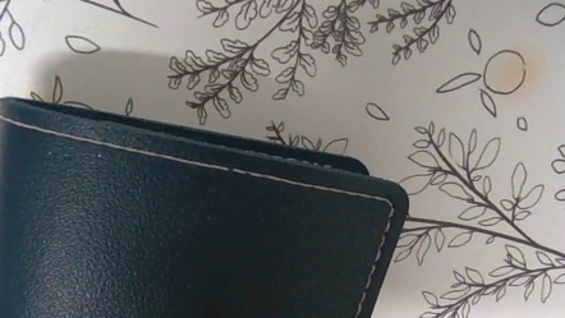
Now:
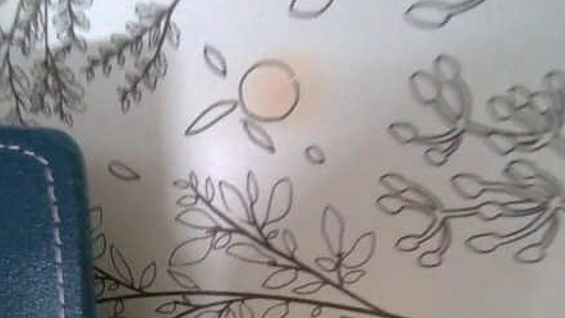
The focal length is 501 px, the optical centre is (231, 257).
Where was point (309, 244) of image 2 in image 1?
[500, 189]
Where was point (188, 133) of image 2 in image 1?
[438, 91]
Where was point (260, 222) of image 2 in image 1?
[470, 168]
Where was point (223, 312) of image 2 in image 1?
[422, 236]
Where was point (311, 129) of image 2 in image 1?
[524, 105]
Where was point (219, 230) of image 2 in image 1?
[439, 170]
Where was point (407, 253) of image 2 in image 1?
[560, 202]
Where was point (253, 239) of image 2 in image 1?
[462, 180]
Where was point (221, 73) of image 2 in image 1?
[476, 51]
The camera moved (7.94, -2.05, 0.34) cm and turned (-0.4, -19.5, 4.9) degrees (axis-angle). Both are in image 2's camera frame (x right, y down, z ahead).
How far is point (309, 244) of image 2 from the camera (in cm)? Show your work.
In image 1: (500, 189)
Lens distortion: small
Without the rotation = (500, 189) rotated by (0.4, 19.5, -4.9) degrees = (772, 125)
Shift in x = 772 − 309 = 463 px
Pixels from centre = 772 − 231 = 541 px
Depth = (focal length × move right − pixels from centre × move ahead) / shift = (501 × 7.94 − 541 × 0.34) / 463 = (3977.94 − 183.94) / 463 = 3794 / 463 = 8.2 cm
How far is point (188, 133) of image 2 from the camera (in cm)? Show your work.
In image 1: (438, 91)
Lens distortion: small
Without the rotation = (438, 91) rotated by (0.4, 19.5, -4.9) degrees = (661, 18)
Shift in x = 661 − 188 = 473 px
Pixels from centre = 661 − 231 = 430 px
Depth = (focal length × move right − pixels from centre × move ahead) / shift = (501 × 7.94 − 430 × 0.34) / 473 = (3977.94 − 146.2) / 473 = 3831.74 / 473 = 8.1 cm
